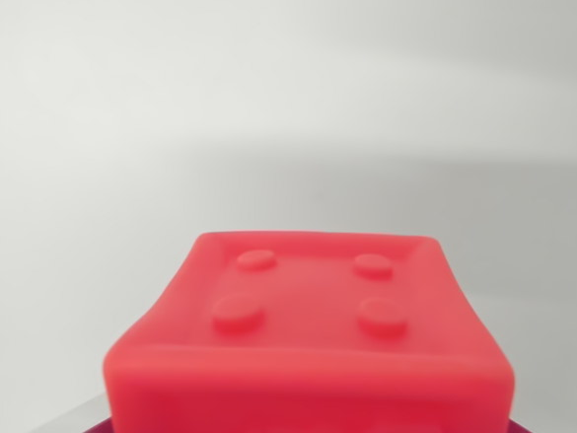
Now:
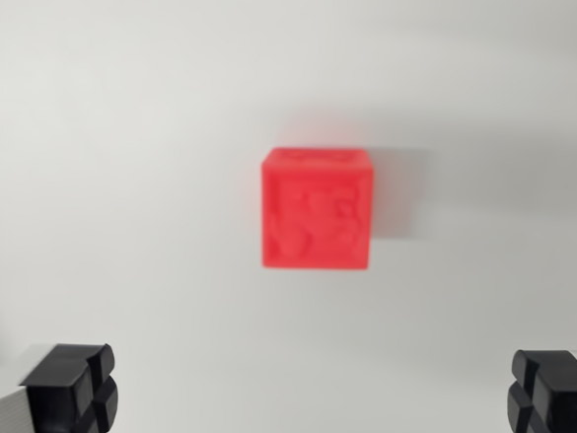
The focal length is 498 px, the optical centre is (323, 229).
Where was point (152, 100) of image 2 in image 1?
[85, 101]
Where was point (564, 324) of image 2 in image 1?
out of view
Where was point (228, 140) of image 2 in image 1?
[196, 159]
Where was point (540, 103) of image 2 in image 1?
out of view
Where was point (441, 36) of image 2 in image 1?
[507, 8]
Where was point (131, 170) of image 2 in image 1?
[59, 200]
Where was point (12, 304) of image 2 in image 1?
out of view
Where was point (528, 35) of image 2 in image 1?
out of view
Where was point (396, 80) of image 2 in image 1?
[439, 73]
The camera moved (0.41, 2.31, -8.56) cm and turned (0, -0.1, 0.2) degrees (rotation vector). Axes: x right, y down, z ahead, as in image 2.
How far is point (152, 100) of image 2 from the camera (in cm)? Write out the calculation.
Match in image 1: (85, 101)
Lens distortion: small
With the camera's turn undone = (85, 101) rotated by (0, 0.1, -0.2) degrees = (86, 102)
Parallax in x = 86 - 152 = -66 px
Pixels from centre = 86 - 323 = -237 px
Depth = (focal length · move right - pixels from centre · move ahead) / parallax = (498 · 0.41 - (-237) · (-8.56)) / (-66) = (204.18 - 2028.72) / (-66) = -1824.54 / (-66) = 27.6 cm
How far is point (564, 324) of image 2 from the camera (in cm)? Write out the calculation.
Match in image 1: out of view, so can't triangulate
Depth by eye ≈ 31.6 cm
